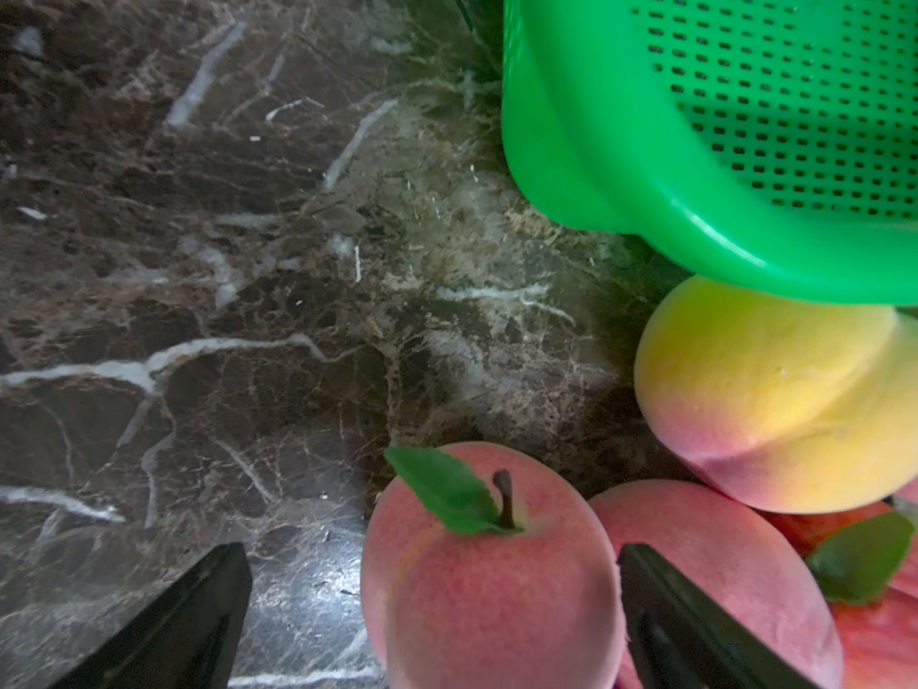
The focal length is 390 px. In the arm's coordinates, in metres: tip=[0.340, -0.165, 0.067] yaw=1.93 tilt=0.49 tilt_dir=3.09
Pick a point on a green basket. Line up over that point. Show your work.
Green basket: pixel (751, 132)
Spot straight below the gripper: (432, 561)
Offset right in the picture ≈ 0.157 m
Offset up in the picture ≈ 0.136 m
Picture right, in the arm's axes = (cos(yaw), sin(yaw)) = (cos(1.93), sin(1.93)) = (-0.352, 0.936)
Picture up, in the arm's axes = (-sin(yaw), cos(yaw)) = (-0.936, -0.352)
Move = offset right * picture right + offset up * picture up = 0.157 * (-0.352, 0.936) + 0.136 * (-0.936, -0.352) = (-0.183, 0.099) m
Goal = tip + move = (0.340, -0.165) + (-0.183, 0.099) = (0.157, -0.066) m
Distance to move = sqrt((-0.183)^2 + 0.099^2) = 0.208 m
Lined up to begin with (within 0.02 m)? 0.208 >= 0.02, so no
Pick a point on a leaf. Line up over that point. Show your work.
Leaf: pixel (854, 563)
Spot straight below the gripper: (432, 561)
Offset right in the picture ≈ 0.148 m
Offset up in the picture ≈ -0.021 m
Picture right, in the arm's axes = (cos(yaw), sin(yaw)) = (cos(1.93), sin(1.93)) = (-0.352, 0.936)
Picture up, in the arm's axes = (-sin(yaw), cos(yaw)) = (-0.936, -0.352)
Move = offset right * picture right + offset up * picture up = 0.148 * (-0.352, 0.936) + (-0.021) * (-0.936, -0.352) = (-0.032, 0.146) m
Goal = tip + move = (0.340, -0.165) + (-0.032, 0.146) = (0.308, -0.019) m
Distance to move = sqrt((-0.032)^2 + 0.146^2) = 0.149 m
Lined up to begin with (within 0.02 m)? 0.149 >= 0.02, so no
